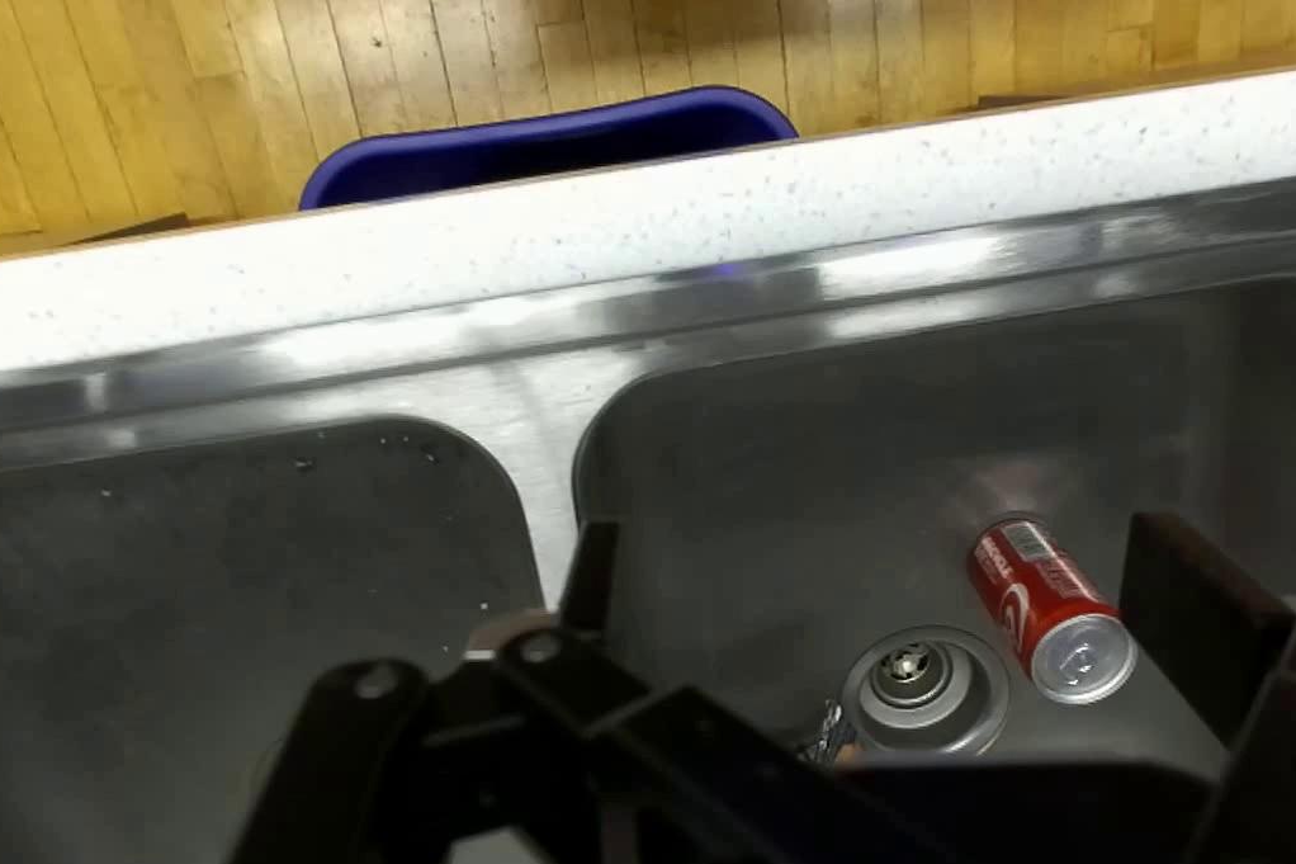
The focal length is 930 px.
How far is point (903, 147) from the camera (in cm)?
34.9
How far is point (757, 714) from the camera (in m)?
0.593
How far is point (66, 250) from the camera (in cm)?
34.4
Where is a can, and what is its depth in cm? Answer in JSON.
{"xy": [1073, 642], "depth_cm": 47.0}
